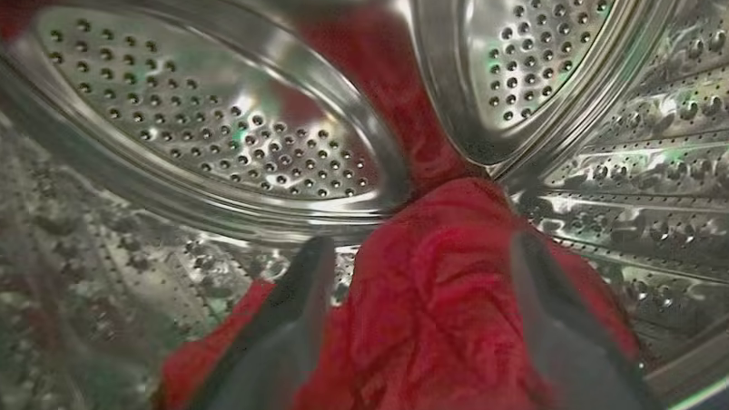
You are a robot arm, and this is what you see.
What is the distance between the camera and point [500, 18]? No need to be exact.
14 inches.
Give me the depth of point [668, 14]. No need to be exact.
12 inches.
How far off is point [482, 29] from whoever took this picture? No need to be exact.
14 inches.
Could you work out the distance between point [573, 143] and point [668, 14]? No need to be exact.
5 inches.
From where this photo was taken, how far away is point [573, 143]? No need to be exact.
15 inches.
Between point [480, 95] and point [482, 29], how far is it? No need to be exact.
2 inches.
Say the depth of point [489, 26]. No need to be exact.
14 inches.
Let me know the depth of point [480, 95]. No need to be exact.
15 inches.
